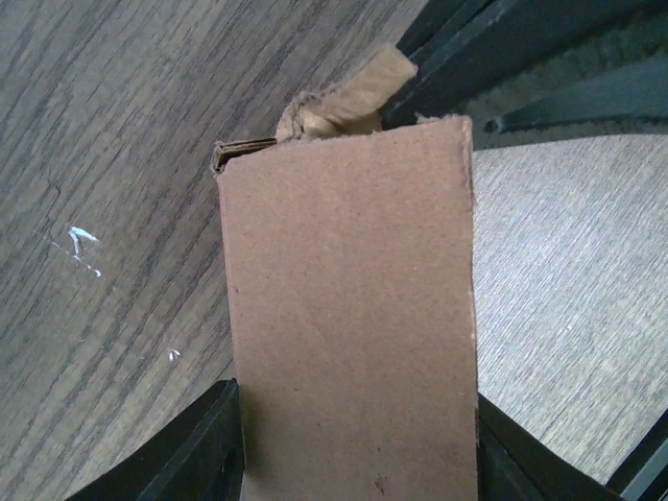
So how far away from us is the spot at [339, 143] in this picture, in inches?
2.6 in
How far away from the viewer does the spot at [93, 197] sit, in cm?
17.0 cm
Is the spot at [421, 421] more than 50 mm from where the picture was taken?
Yes
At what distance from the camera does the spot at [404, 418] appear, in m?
0.068 m
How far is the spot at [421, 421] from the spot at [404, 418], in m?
0.003 m
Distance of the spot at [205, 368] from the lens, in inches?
7.1 in
